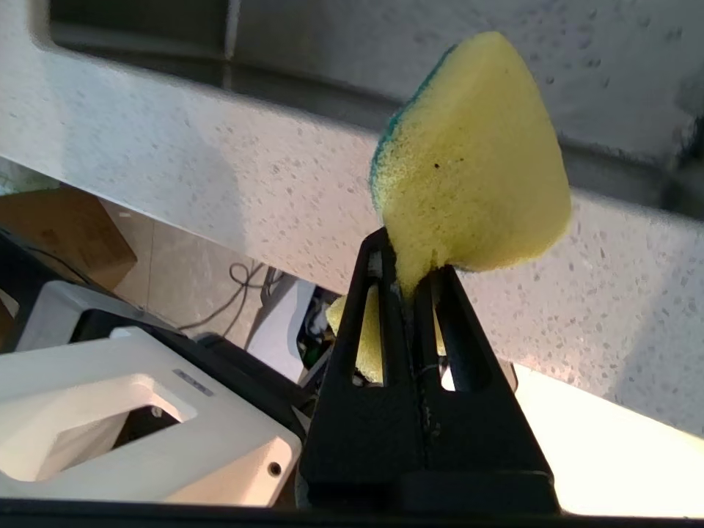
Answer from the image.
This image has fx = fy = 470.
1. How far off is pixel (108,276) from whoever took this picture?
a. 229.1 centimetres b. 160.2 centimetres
b
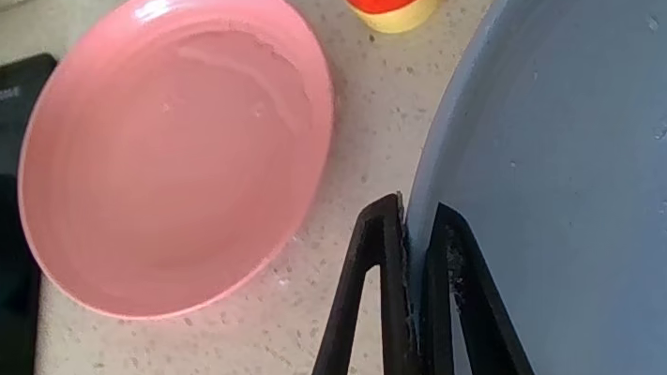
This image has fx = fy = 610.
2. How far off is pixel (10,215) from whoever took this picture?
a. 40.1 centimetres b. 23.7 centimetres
a
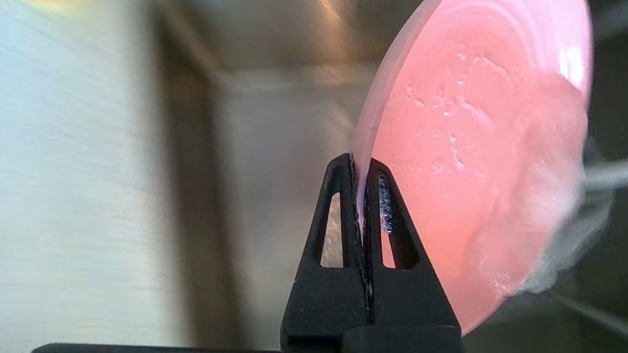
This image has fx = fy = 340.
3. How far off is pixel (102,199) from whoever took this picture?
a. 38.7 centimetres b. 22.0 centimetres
b
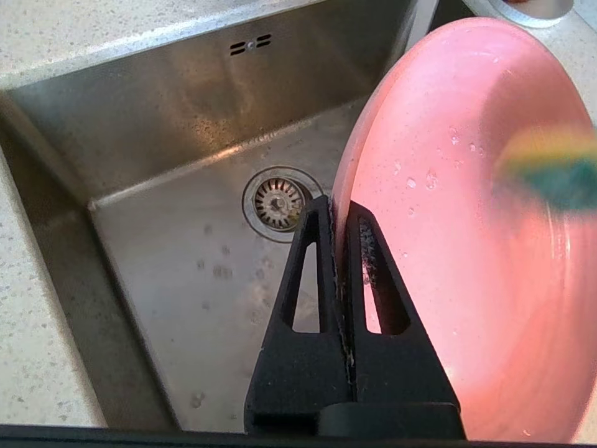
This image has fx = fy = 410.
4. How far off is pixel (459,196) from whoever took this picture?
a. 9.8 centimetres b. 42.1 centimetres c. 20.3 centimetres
c
